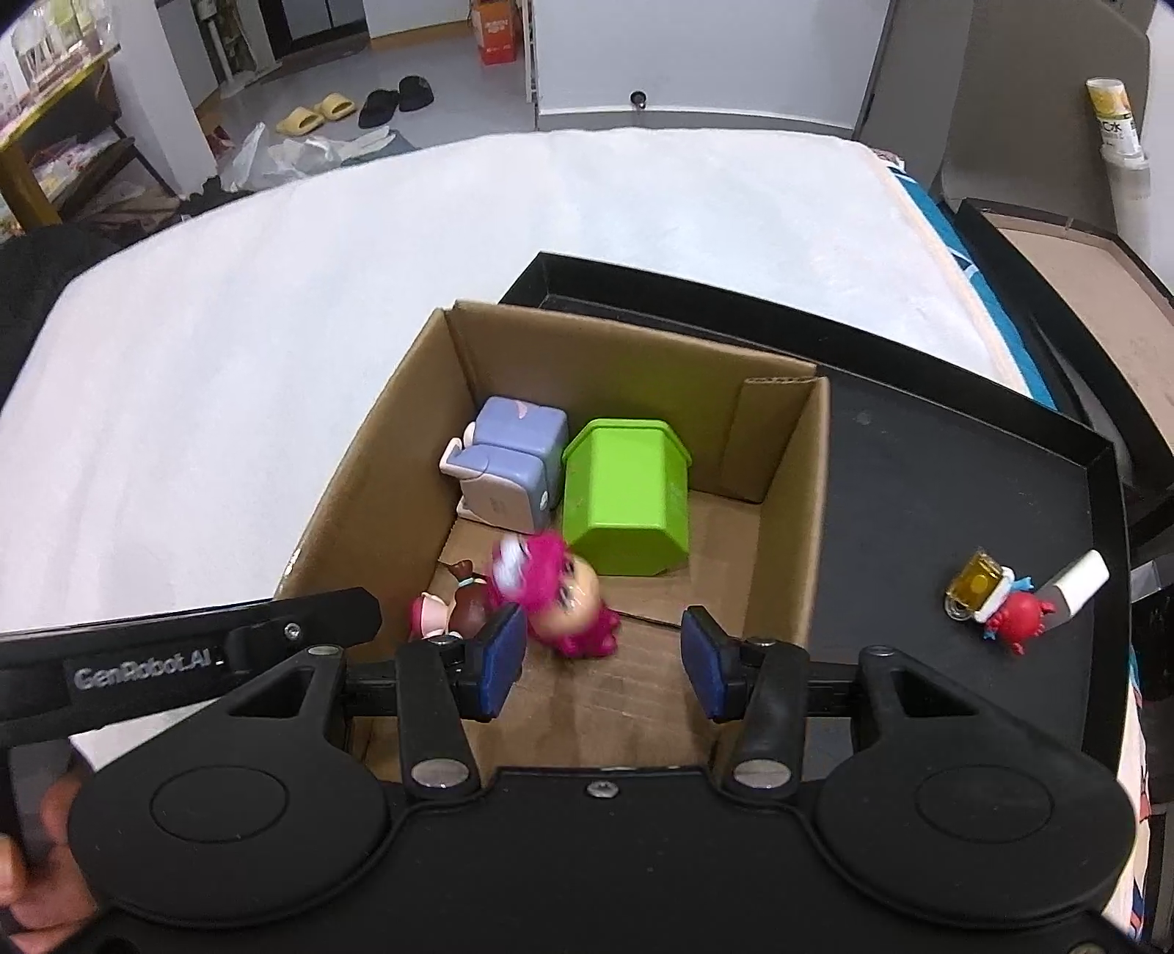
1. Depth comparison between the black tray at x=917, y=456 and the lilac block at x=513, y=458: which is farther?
The black tray is the farther one.
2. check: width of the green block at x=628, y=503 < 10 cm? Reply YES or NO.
YES.
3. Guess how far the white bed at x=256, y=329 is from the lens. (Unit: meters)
I'd estimate 0.336 m.
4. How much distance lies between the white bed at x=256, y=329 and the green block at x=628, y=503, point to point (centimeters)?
The distance is about 32.1 cm.
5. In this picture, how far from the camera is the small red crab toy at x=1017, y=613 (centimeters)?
Looks like 20.8 cm.
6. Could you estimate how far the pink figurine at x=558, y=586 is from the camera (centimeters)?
The pink figurine at x=558, y=586 sits about 19.1 cm away.
